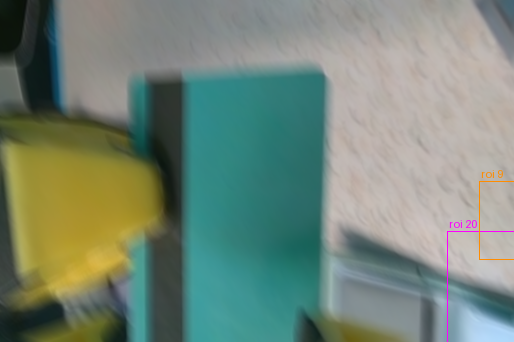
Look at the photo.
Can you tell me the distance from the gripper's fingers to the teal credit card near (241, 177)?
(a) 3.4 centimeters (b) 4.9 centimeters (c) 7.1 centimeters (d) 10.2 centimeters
a

